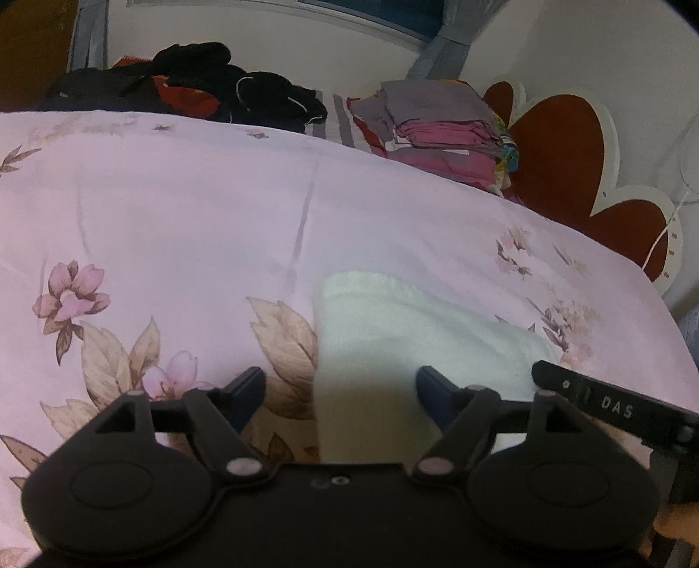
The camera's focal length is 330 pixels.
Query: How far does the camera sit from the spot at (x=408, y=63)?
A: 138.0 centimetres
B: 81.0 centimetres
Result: A
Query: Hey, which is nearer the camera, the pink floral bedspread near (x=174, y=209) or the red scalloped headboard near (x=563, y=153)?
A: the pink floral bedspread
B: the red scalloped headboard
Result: A
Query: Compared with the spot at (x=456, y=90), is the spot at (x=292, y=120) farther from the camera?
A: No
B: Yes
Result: A
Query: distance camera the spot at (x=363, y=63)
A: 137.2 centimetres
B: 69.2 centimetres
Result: A
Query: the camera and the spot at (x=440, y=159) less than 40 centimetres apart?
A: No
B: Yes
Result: A
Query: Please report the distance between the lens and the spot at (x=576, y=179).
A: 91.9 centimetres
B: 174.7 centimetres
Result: A
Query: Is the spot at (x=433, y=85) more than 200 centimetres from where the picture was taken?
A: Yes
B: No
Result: B
